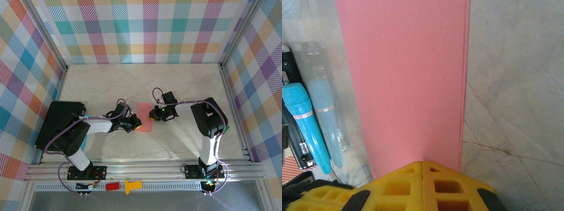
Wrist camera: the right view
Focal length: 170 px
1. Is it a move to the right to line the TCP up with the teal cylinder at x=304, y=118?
No.
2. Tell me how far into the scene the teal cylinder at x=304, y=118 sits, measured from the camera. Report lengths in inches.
13.7 inches.
